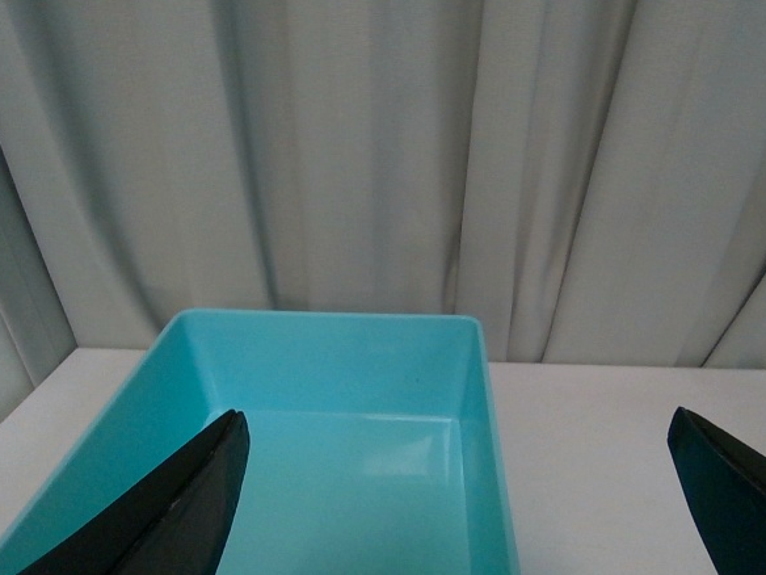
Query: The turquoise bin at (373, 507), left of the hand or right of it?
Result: Left
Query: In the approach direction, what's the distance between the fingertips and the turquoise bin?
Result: Approximately 17.8 cm
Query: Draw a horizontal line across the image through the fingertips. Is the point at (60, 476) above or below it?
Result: Below
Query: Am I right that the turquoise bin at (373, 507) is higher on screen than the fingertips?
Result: No
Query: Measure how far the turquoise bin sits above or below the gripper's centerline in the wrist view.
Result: 24.9 cm down
